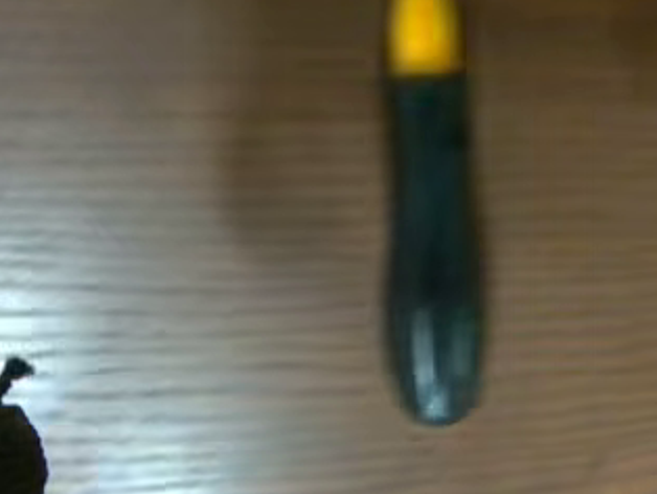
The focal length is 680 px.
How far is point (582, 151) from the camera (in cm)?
15.5
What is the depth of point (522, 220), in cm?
15.8
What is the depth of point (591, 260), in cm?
16.2
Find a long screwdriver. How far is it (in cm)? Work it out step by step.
Location: (434, 292)
Opposite edges: (392, 131), (467, 131)
Apparent size = 467 - 392 = 75 px
Real size: about 1.6 cm
Depth = focal length * real size / apparent size = 680 * 1.6 / 75 = 14.5 cm
